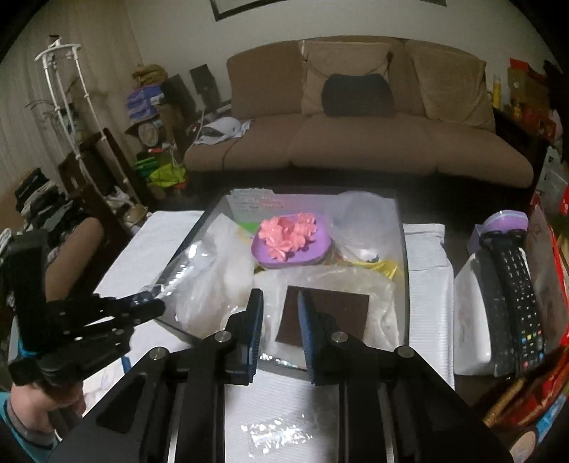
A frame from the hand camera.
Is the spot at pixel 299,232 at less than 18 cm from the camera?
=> no
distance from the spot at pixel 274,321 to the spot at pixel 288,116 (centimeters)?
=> 122.5 cm
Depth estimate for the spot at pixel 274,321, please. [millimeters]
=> 244 mm
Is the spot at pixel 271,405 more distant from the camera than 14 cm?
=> yes
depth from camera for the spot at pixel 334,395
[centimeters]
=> 22.9 cm
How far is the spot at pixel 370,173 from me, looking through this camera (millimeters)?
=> 779 mm
